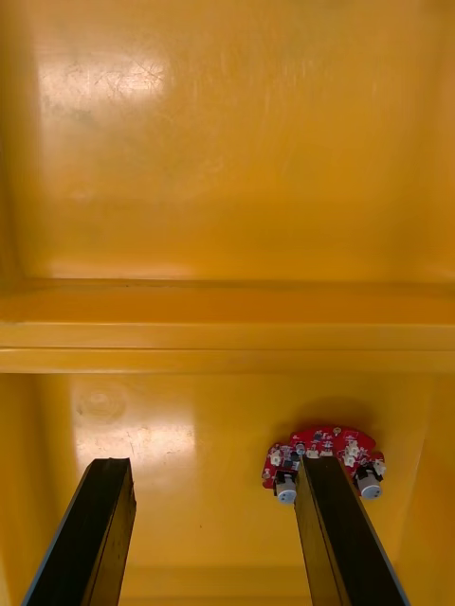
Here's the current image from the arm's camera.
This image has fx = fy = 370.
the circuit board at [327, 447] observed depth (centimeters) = 28
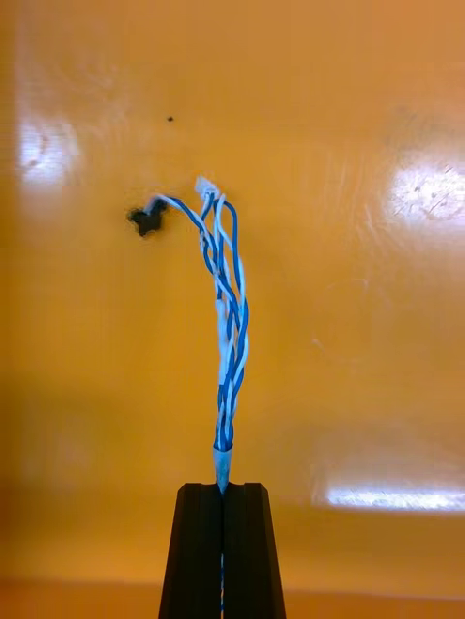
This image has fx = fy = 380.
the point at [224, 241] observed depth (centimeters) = 14
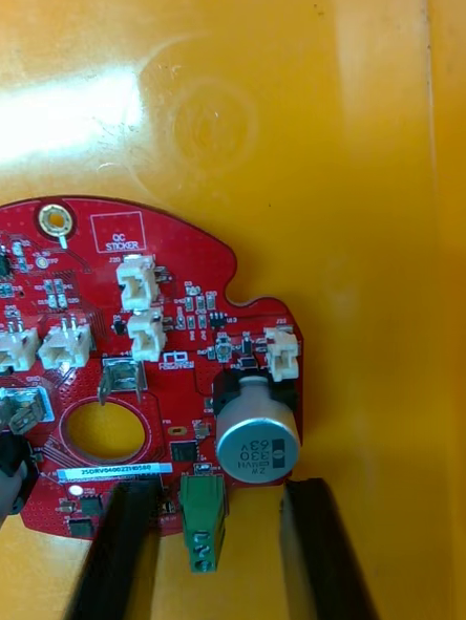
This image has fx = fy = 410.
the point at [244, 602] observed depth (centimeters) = 12
